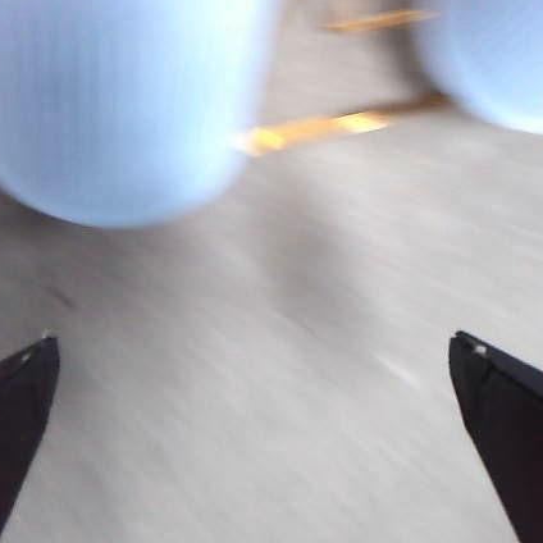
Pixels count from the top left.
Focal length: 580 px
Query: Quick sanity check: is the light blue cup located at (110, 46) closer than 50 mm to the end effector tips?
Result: no
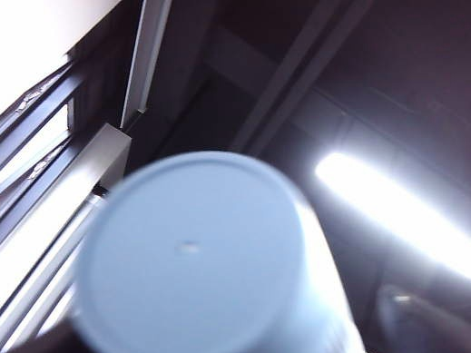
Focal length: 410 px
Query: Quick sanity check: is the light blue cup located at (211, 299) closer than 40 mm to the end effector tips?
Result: no
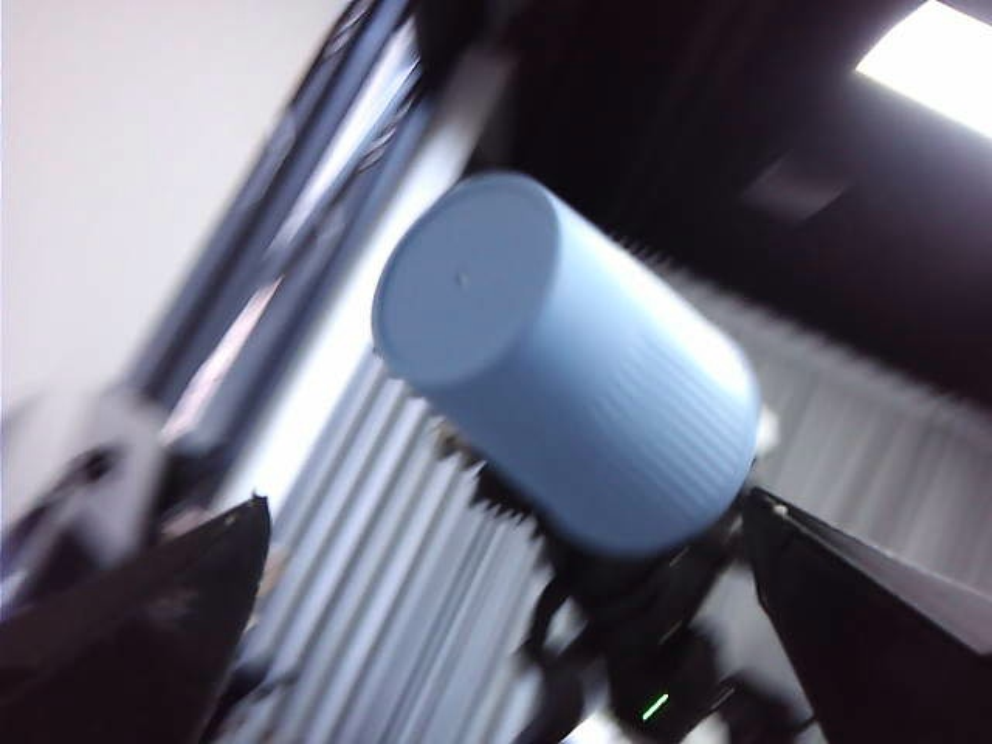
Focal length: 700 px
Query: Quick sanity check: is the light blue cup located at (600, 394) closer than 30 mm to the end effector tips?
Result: no
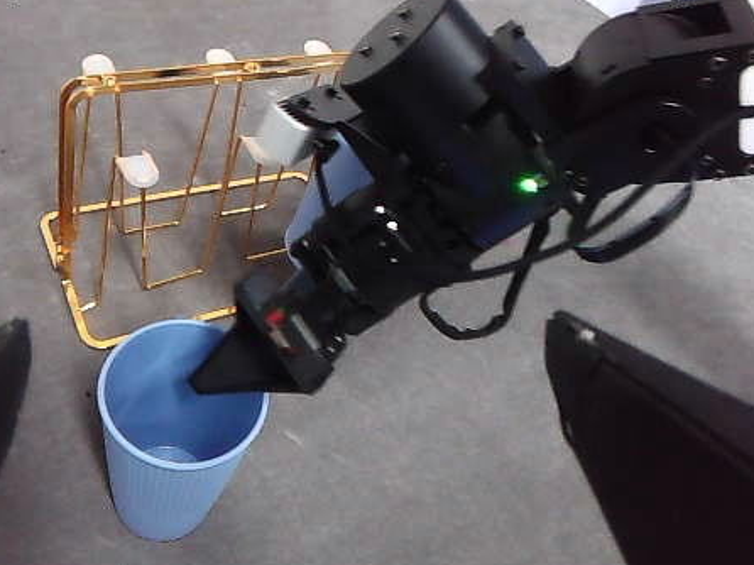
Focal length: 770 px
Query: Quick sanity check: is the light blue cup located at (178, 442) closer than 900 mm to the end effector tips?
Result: yes
